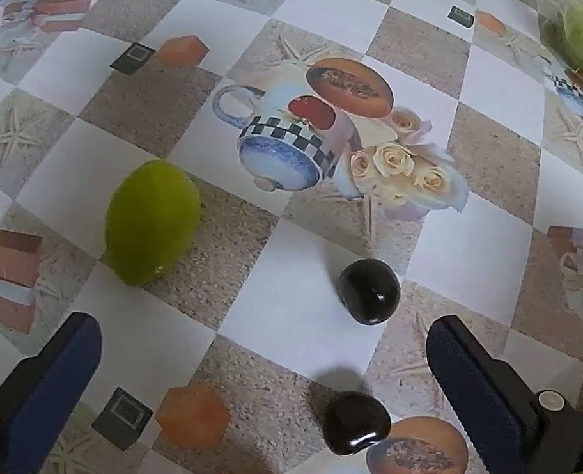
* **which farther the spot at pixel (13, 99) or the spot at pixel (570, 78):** spot at pixel (570, 78)
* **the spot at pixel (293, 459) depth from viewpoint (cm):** 15.2
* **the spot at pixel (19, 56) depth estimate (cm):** 21.0
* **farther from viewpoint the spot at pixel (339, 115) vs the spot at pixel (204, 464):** spot at pixel (339, 115)
